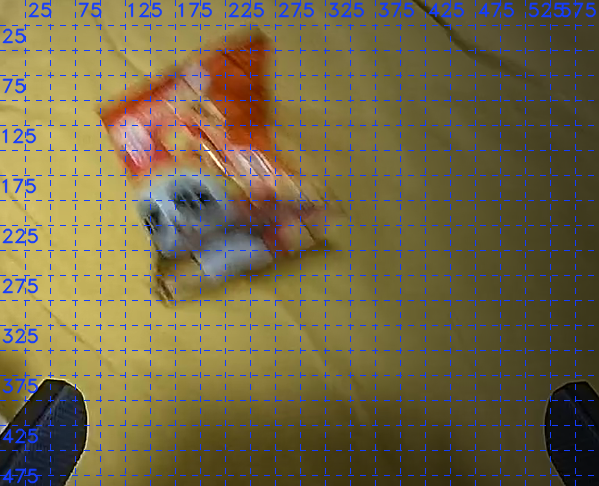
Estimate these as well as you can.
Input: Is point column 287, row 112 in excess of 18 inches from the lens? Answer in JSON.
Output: {"value": false}
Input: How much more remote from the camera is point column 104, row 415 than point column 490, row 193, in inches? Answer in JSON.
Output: {"value_in": 1.2}
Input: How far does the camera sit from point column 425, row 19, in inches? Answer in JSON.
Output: {"value_in": 7.9}
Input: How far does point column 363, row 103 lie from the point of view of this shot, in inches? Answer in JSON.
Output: {"value_in": 8.0}
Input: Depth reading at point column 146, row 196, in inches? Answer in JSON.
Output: {"value_in": 7.0}
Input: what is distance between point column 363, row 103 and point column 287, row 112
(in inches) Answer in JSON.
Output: {"value_in": 1.2}
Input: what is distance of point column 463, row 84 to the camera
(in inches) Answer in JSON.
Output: {"value_in": 7.7}
